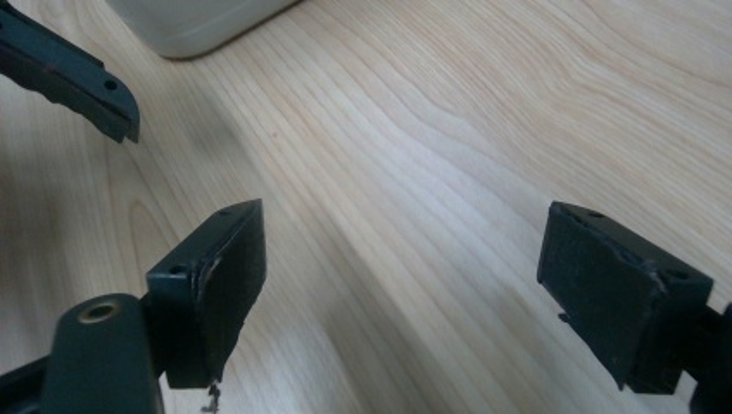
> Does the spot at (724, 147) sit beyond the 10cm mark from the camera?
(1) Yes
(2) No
(1)
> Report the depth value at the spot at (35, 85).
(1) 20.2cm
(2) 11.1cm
(2)
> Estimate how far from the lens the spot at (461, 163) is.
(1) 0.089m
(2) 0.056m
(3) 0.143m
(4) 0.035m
(3)
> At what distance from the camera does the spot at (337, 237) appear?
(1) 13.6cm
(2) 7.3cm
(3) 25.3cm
(1)
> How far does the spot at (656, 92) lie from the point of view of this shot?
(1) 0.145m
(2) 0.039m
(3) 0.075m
(1)
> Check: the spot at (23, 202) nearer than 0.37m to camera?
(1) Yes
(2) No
(1)
